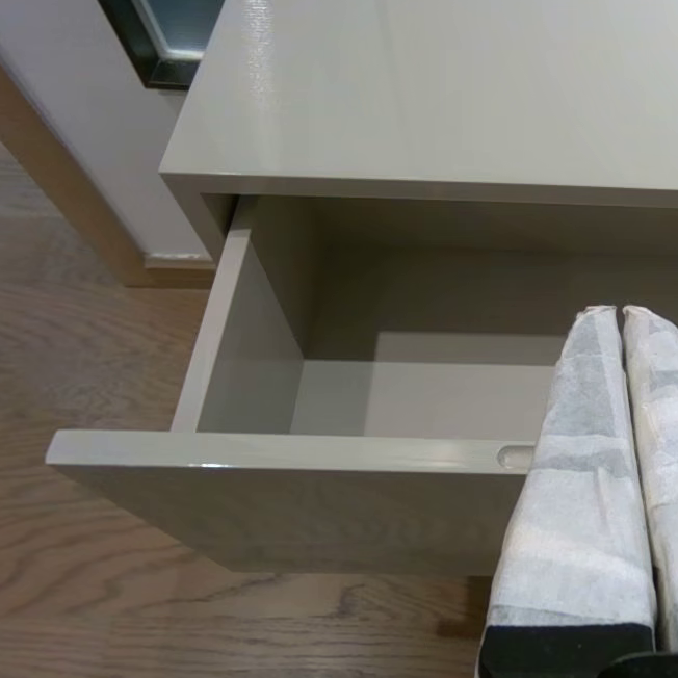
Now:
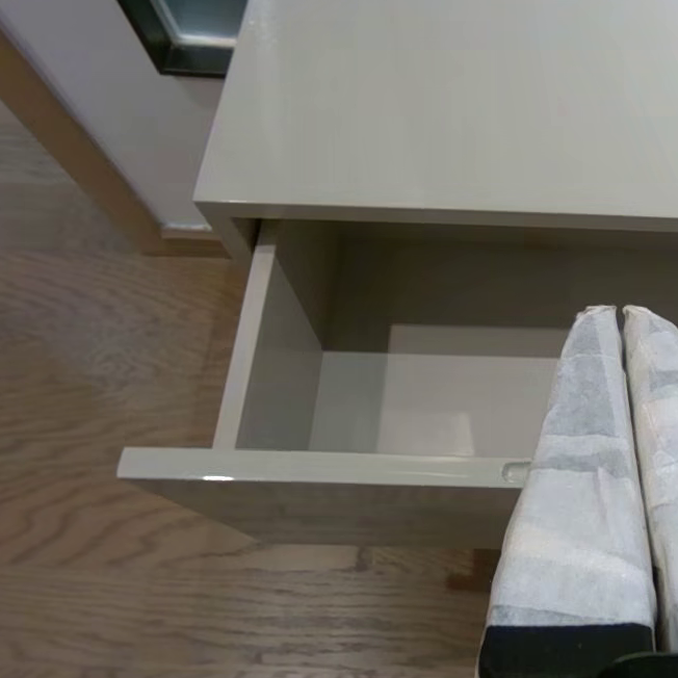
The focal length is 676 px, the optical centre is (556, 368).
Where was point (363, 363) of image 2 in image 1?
[347, 372]
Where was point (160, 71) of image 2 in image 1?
[145, 84]
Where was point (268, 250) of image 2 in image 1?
[243, 234]
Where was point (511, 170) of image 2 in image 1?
[508, 143]
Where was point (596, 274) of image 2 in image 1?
[598, 280]
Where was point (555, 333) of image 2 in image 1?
[555, 340]
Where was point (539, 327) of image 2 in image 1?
[537, 334]
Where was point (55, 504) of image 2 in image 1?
[12, 547]
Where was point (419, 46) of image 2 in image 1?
[411, 26]
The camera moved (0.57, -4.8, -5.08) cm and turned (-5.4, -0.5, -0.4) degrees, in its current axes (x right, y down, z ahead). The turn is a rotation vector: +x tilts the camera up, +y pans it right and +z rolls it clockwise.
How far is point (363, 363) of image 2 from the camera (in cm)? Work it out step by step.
Match in image 1: (347, 372)
Lens distortion: small
Corrected for the turn = (347, 372) rotated by (5.4, 0.5, 0.4) degrees = (353, 307)
Parallax in y = 307 − 363 = -56 px
Pixels from centre = 307 − 368 = -61 px
Depth = (focal length × move down − pixels from centre × move ahead) / parallax = (676 × (-4.8) − (-61) × (-5.08)) / (-56) = (-3244.8 − 309.88) / (-56) = -3554.68 / (-56) = 63.5 cm
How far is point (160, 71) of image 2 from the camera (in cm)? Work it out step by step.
Match in image 1: (145, 84)
Lens distortion: small
Corrected for the turn = (145, 84) rotated by (5.4, 0.5, 0.4) degrees = (137, 4)
Parallax in y = 4 − 71 = -67 px
Pixels from centre = 4 − 368 = -364 px
Depth = (focal length × move down − pixels from centre × move ahead) / parallax = (676 × (-4.8) − (-364) × (-5.08)) / (-67) = (-3244.8 − 1849.12) / (-67) = -5093.92 / (-67) = 76.0 cm
